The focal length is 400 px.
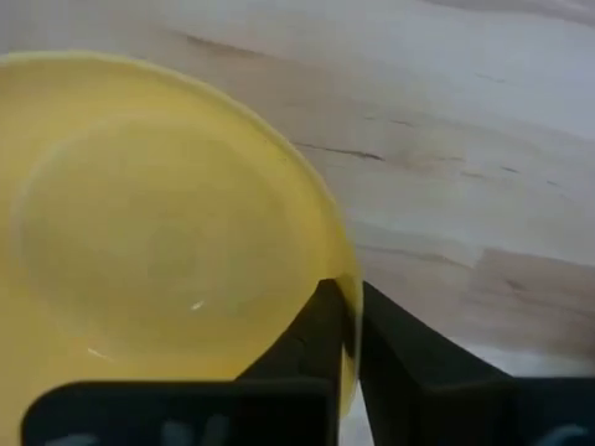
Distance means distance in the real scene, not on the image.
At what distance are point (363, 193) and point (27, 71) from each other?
0.099m

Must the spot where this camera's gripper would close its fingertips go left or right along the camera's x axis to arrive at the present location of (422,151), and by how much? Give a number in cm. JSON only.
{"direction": "right", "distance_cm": 2.7}

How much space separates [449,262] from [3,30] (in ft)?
0.502

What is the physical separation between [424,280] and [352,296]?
2.48 inches

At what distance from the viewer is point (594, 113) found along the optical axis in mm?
125

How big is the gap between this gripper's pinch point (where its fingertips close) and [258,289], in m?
0.046

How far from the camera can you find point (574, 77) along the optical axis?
0.121 m

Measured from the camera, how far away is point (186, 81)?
10.9 centimetres

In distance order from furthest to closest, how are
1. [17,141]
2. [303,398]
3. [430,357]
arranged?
[17,141], [430,357], [303,398]

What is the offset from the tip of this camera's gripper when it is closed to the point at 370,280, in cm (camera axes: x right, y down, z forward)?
(1.3, 0.2, 3.8)

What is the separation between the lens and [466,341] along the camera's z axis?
0.161 m

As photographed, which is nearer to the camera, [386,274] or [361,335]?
[361,335]

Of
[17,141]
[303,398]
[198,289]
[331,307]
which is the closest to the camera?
[303,398]

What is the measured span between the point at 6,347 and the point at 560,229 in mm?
196

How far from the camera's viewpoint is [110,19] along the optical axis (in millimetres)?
108

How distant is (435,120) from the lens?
124 mm

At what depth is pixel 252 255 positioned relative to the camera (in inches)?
5.57

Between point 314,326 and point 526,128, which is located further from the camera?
point 526,128

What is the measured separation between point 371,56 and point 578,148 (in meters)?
0.077

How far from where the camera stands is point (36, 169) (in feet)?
0.399

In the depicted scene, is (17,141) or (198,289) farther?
(198,289)

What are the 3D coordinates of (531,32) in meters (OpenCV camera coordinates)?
(0.068, -0.056, 0.115)

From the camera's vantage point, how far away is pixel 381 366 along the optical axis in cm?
7.5

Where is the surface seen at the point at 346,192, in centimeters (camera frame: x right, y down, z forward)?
(1.6, -1.0, 13.2)

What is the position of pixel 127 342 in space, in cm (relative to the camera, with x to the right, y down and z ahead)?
(-6.3, 4.4, 14.8)

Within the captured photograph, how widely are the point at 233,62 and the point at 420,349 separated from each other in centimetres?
9.0

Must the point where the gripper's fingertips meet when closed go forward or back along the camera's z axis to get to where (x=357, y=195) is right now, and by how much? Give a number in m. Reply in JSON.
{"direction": "forward", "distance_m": 0.024}
